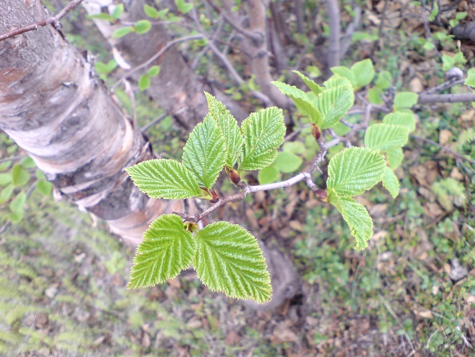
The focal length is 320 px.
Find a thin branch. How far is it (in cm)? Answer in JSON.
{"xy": [157, 56], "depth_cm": 29.4}
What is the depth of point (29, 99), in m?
0.160
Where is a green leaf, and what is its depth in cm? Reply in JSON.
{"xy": [232, 263], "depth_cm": 13.7}
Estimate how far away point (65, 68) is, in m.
0.171
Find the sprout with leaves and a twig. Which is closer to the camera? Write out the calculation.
Sprout with leaves: pixel (261, 153), depth ≈ 15.3 cm
Twig: pixel (228, 63), depth ≈ 36.7 cm
Comparison: 15.3 < 36.7
Closer to the camera: sprout with leaves
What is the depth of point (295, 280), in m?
0.366
